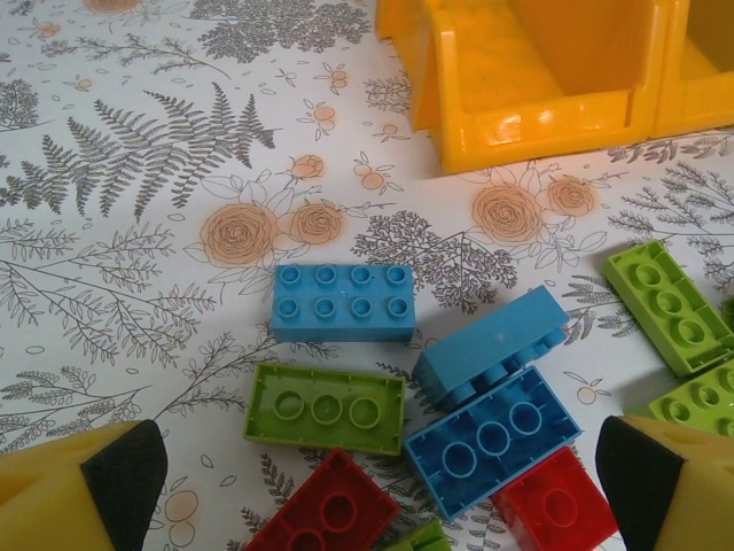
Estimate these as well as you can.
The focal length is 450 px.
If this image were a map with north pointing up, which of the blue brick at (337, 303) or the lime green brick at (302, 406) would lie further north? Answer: the blue brick
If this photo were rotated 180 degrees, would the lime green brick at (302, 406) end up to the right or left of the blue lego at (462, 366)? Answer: right
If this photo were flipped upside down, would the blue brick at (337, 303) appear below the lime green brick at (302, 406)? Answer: yes
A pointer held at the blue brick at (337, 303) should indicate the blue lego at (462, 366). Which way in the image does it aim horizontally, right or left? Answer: right
